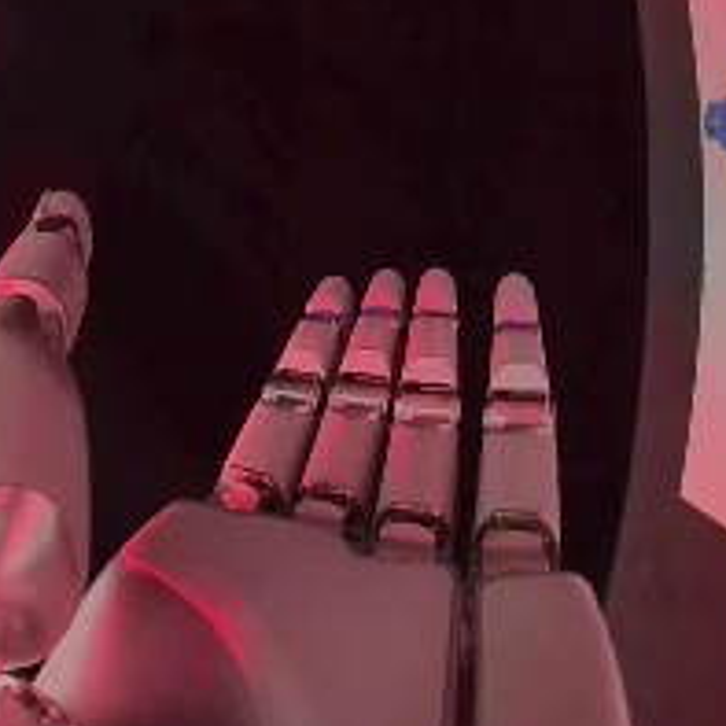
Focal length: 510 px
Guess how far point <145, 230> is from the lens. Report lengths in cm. 64.7 centimeters.
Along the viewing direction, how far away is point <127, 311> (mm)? 638 millimeters.
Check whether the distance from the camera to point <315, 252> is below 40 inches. Yes.
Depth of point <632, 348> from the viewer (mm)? 567 millimeters.
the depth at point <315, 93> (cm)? 60.5 centimeters.
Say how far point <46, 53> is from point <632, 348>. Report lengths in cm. 92.2 centimeters.
